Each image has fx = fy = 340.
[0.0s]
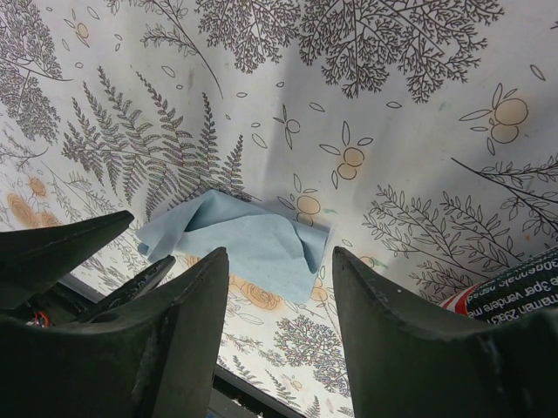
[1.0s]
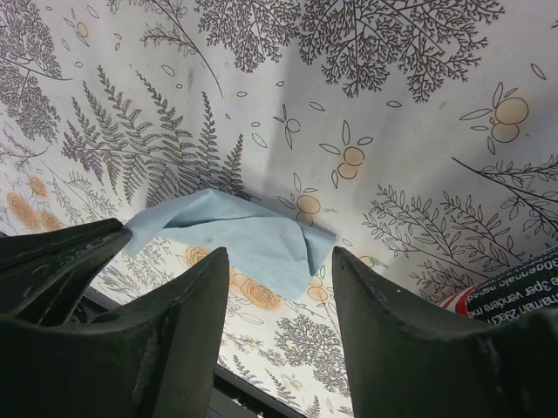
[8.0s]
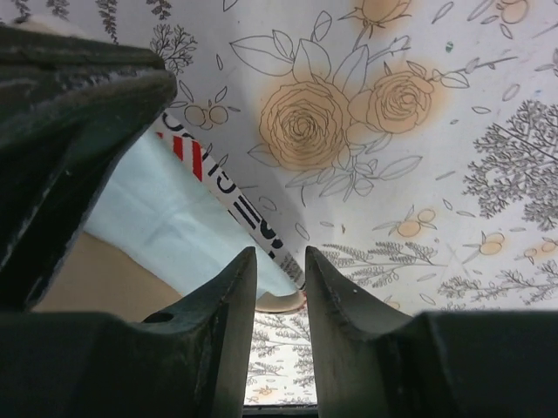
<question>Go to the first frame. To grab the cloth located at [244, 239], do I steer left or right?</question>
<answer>left</answer>
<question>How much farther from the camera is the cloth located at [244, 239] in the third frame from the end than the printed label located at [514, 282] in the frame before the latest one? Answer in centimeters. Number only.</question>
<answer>9.7</answer>
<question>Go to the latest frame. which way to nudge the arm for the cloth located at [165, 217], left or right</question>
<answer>left</answer>
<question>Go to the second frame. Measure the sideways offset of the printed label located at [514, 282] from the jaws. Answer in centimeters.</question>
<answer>right by 7.3</answer>
